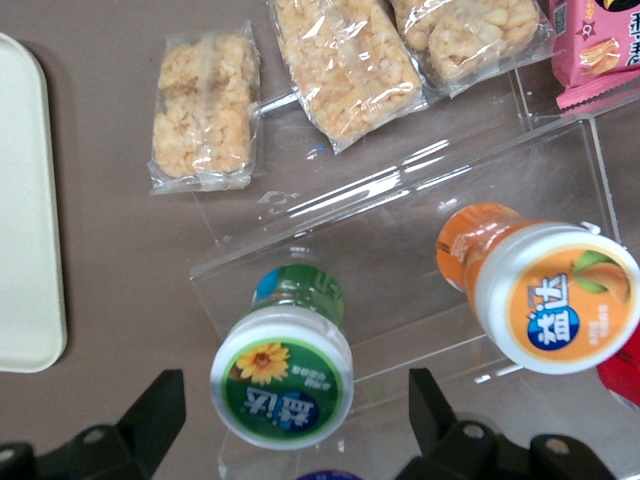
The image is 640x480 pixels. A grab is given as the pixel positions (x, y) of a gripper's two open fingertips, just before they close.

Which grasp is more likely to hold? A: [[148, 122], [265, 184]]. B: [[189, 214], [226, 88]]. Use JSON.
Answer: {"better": "A", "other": "slips"}

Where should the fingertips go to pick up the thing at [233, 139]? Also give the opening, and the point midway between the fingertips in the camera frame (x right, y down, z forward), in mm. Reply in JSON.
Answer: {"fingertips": [[148, 107], [276, 101]], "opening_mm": 90, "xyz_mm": [-77, -93, 261]}

